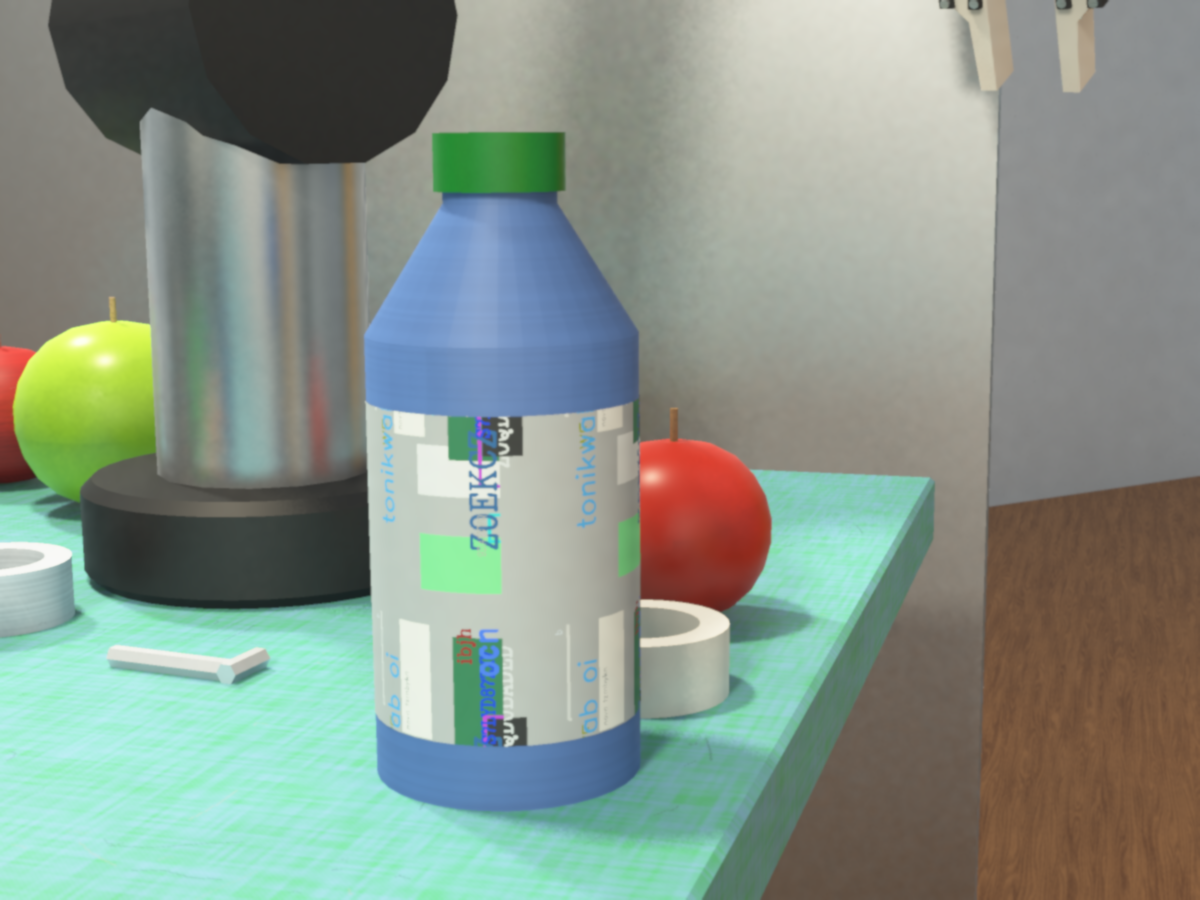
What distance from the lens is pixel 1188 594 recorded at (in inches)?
137.18

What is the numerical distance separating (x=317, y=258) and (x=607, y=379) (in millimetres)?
219

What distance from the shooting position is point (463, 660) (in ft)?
1.261

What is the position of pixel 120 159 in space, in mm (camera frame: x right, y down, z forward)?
(-295, -179, 1082)

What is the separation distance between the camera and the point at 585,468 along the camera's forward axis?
1.256 feet

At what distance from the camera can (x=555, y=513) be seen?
38.1 cm

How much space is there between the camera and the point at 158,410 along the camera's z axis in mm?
598

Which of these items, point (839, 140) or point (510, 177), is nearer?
point (510, 177)

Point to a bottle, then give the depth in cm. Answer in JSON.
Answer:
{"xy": [504, 497], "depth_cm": 37.7}

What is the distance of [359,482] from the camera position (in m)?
0.589

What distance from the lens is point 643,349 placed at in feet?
3.306

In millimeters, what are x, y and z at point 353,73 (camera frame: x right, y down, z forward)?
(-78, -120, 559)

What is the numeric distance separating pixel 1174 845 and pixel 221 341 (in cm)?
194.5

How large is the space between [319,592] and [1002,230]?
3872mm

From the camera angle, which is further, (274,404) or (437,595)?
(274,404)

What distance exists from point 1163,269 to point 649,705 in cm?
437.9

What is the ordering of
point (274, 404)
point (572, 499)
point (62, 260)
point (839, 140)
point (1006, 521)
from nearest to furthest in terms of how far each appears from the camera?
point (572, 499), point (274, 404), point (839, 140), point (62, 260), point (1006, 521)

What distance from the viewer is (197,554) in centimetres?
55.7
